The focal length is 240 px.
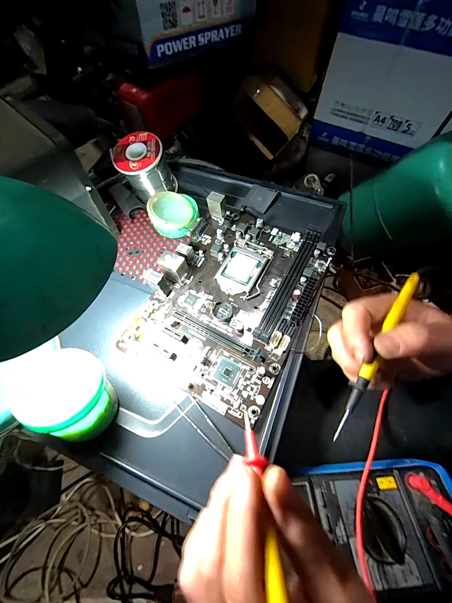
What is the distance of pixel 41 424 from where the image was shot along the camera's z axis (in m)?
0.168

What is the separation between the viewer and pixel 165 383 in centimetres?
25.0

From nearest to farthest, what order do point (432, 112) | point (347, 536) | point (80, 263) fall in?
point (80, 263)
point (347, 536)
point (432, 112)

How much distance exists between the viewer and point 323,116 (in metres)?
0.623

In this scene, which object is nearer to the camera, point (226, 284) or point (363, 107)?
point (226, 284)

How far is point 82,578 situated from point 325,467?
667 mm

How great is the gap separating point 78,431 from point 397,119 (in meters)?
0.798

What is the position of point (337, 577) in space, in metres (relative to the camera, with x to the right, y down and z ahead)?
(0.053, 0.132, 0.117)

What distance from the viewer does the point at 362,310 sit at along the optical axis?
0.199 meters

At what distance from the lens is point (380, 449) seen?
0.255m

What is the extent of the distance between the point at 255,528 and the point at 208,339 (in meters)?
0.165

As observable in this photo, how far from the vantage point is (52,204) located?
0.132m

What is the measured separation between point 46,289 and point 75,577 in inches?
29.99

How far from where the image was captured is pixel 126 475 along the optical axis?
0.216 metres

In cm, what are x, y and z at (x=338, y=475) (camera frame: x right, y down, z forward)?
(10.7, 16.5, 23.2)

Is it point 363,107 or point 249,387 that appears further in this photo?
point 363,107

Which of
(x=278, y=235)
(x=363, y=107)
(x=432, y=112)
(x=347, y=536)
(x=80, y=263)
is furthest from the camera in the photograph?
(x=363, y=107)

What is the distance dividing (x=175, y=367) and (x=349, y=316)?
17.3 centimetres

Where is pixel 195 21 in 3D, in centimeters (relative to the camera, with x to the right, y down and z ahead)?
(-5.7, -53.5, 46.6)

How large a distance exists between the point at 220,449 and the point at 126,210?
310mm

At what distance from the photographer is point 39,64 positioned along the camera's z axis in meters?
1.038

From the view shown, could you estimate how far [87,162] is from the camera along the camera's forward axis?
3.101 feet

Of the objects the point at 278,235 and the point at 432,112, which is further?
the point at 432,112
